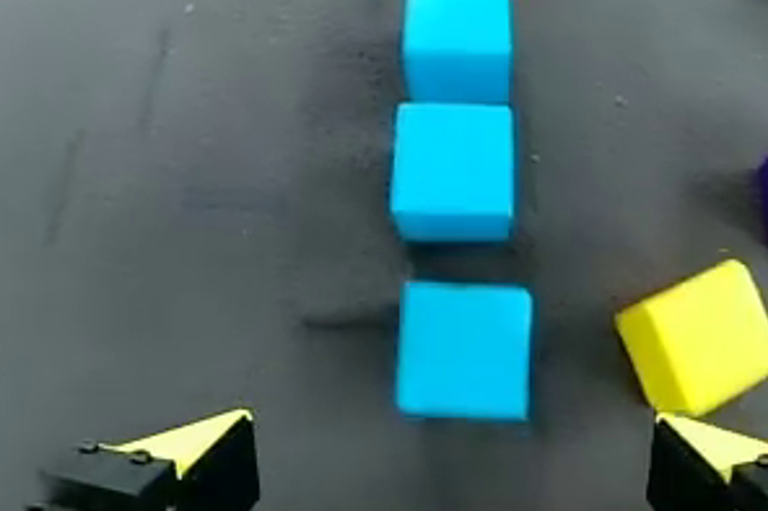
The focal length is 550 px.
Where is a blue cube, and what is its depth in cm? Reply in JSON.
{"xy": [463, 346], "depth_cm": 12.4}
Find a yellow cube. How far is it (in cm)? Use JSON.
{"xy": [699, 338], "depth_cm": 12.3}
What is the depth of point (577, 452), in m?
0.14
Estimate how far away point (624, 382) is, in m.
0.15
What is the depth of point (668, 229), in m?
0.16
